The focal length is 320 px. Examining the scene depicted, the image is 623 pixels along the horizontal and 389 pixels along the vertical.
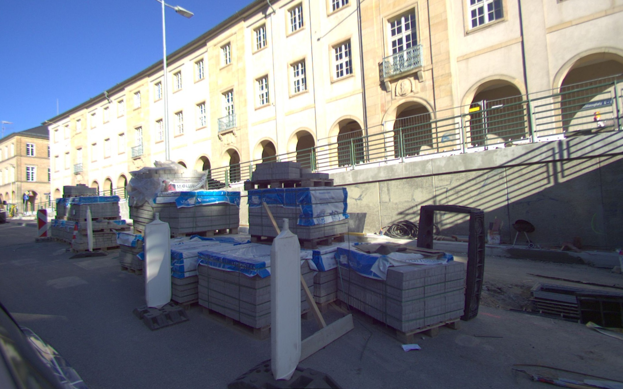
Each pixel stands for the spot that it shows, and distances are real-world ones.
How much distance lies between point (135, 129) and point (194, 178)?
3201 centimetres

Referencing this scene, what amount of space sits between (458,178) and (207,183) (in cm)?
745

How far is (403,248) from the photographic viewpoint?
9.93 metres

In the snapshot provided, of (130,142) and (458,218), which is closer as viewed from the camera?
(458,218)

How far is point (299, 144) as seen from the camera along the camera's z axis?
24292mm

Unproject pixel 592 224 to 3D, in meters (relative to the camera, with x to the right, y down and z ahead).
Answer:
(6.97, 0.73, 7.90)

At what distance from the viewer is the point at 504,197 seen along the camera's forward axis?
30.0ft

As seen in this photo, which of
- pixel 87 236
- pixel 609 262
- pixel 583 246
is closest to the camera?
pixel 609 262

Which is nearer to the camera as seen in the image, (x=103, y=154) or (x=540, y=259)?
(x=540, y=259)

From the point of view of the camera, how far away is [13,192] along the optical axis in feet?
174

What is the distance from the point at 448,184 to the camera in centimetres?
1010

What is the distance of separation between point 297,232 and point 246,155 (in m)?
11.8

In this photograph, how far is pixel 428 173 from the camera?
34.3 feet

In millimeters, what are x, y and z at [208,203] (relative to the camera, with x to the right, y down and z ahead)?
(-1658, 167, 5468)

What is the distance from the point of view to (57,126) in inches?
1769

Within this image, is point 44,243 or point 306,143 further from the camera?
point 306,143

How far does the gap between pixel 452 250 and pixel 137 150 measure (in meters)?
32.5

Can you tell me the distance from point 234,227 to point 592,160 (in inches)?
341

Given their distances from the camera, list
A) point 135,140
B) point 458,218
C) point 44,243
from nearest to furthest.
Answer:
point 458,218, point 44,243, point 135,140

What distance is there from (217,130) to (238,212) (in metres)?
21.2

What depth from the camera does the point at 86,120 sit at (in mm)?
40286

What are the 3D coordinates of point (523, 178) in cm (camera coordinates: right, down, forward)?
(594, -39, 887)

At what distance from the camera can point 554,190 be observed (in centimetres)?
840
